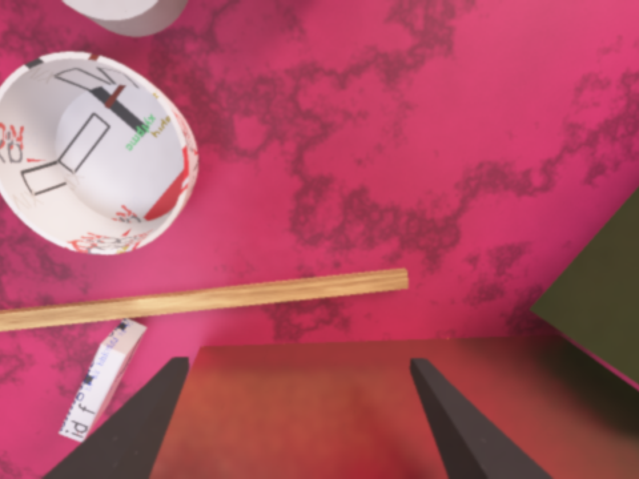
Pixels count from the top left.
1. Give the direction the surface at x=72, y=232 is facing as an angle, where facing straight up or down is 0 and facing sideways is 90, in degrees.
84°.
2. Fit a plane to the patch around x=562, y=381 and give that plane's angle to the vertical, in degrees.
0°.
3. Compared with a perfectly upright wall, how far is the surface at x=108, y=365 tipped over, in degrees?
90°.
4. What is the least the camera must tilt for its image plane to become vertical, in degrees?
73°.
